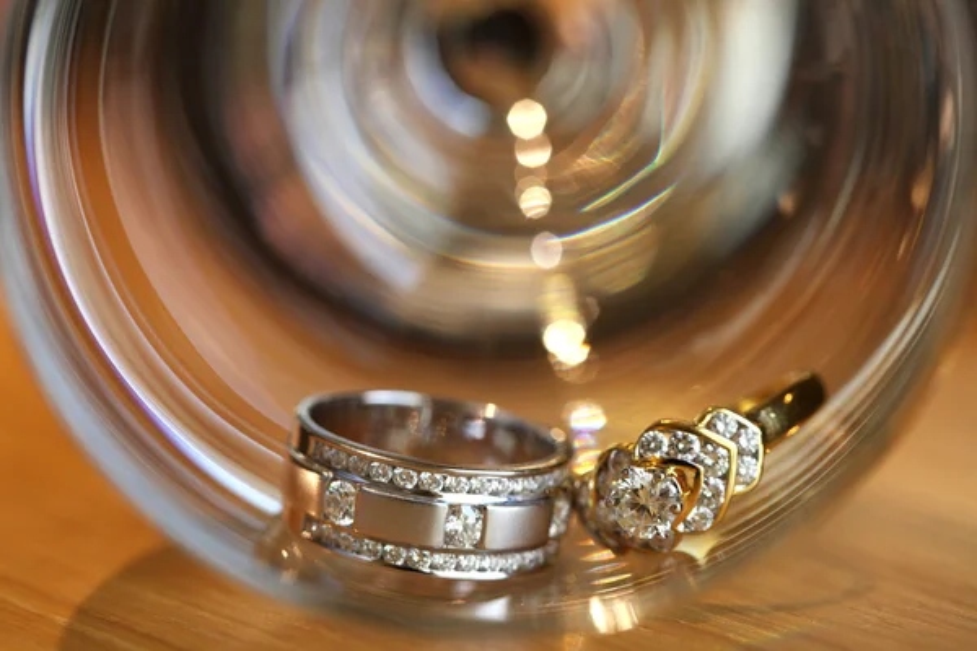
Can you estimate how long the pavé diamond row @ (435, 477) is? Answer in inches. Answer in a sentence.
The physical length of the pavé diamond row @ (435, 477) comes to roughly 0.8 inches.
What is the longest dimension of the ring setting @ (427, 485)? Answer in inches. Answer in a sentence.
Measured along its longest side, the ring setting @ (427, 485) is about 0.9 inches.
